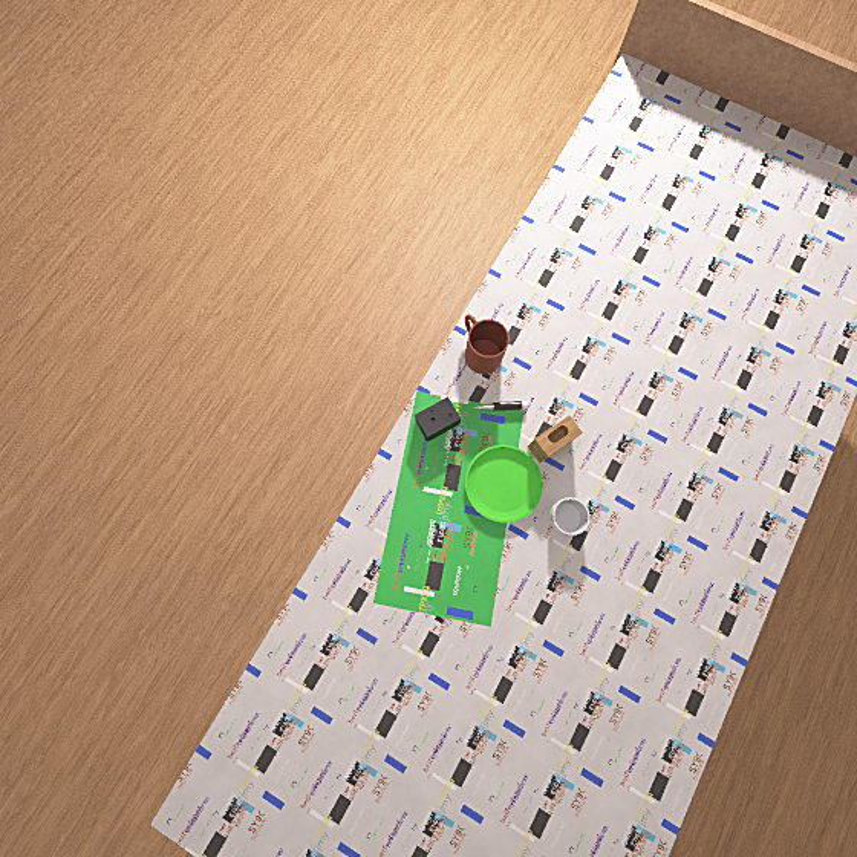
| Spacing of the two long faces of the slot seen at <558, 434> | 2 cm |
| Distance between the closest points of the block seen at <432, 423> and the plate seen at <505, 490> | 7 cm |
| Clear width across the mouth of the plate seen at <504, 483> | 14 cm |
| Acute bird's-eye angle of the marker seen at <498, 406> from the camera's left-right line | 3° |
